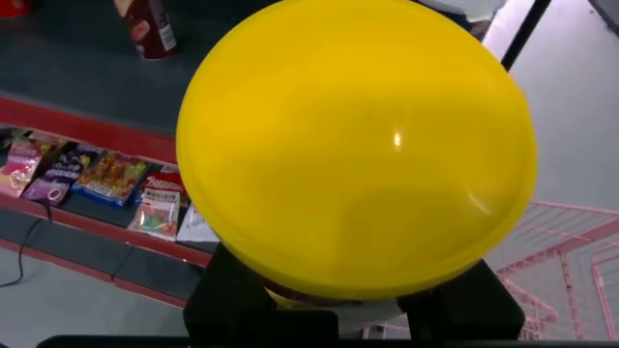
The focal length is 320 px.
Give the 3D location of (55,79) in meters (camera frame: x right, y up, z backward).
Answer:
(-0.390, 0.148, -0.498)

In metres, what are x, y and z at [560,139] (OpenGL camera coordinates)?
(1.364, 0.191, -1.732)

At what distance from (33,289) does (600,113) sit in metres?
2.87

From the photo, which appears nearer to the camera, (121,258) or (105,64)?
(105,64)

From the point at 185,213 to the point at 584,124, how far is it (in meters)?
2.13

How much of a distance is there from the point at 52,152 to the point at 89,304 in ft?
1.97

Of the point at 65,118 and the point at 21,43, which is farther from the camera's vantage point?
the point at 21,43

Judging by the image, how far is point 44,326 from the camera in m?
1.14

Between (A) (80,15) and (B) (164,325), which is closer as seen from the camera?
(A) (80,15)

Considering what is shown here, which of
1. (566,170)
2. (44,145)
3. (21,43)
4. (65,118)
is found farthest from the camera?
(566,170)

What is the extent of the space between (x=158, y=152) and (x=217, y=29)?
0.924 feet

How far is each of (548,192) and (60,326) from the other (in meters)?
2.14

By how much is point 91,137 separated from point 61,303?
106.3 centimetres

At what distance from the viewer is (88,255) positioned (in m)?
1.18

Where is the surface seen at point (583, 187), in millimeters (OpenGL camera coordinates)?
(1360, -60, -1584)

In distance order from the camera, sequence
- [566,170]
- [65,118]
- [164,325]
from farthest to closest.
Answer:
[566,170] > [164,325] > [65,118]

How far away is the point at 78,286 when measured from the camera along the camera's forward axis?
1.20 meters

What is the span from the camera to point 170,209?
803 millimetres

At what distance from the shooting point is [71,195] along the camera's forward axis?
0.85 metres

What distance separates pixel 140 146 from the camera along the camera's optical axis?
17.14 inches

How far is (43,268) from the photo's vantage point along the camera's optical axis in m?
1.24

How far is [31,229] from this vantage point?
1233 mm

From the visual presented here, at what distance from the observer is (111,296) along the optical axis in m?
1.18
